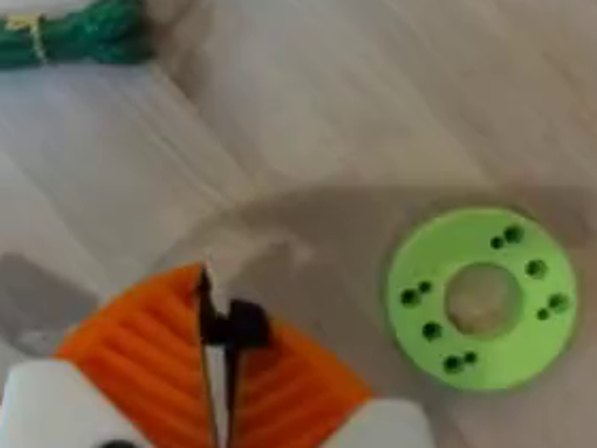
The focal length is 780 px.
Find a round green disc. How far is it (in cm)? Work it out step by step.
Pixel: (472, 235)
Endpoints: (386, 299), (576, 299)
Size in pixels = 576 - 386 = 190 px
Real size ~ 8.8 cm
Distance from the camera = focal length * real size / size in pixels = 780 * 8.8 / 190 = 36.1 cm
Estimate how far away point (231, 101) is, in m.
0.40
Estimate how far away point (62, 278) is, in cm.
41.2
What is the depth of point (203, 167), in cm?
40.0
